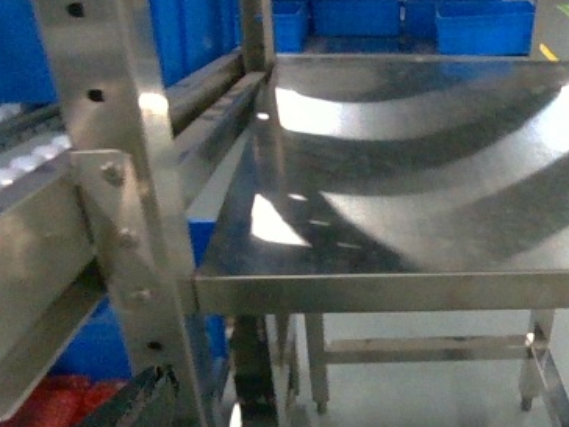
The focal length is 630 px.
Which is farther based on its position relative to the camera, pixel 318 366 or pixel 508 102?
pixel 318 366

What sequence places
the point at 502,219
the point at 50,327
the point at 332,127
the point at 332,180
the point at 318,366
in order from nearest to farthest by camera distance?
the point at 50,327
the point at 502,219
the point at 332,180
the point at 332,127
the point at 318,366

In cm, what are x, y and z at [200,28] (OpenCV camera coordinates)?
(-11.8, -26.7, 94.7)

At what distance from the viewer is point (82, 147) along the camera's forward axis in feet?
1.362

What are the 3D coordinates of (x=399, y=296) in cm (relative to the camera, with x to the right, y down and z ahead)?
(9.2, 6.6, 49.3)

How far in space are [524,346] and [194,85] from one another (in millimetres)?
900

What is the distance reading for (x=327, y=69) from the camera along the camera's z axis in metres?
1.015

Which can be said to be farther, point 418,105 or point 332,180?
point 418,105

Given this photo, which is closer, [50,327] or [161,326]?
[50,327]

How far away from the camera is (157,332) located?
48.2 centimetres

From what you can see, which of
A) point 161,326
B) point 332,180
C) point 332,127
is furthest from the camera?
point 332,127

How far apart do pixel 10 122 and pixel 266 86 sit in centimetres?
35.2

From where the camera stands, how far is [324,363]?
1.319 meters

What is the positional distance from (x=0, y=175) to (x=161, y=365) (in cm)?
18.8

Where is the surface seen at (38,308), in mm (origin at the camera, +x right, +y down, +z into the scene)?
(-138, 55, 374)

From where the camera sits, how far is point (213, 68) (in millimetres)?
893

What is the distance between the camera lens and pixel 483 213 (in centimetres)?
56.8

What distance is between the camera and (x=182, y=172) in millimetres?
534

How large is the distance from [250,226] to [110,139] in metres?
0.191

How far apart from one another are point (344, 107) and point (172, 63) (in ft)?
0.750

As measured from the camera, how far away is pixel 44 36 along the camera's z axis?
0.385 meters

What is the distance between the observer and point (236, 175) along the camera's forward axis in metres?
0.677

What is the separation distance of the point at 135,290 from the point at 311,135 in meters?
0.371
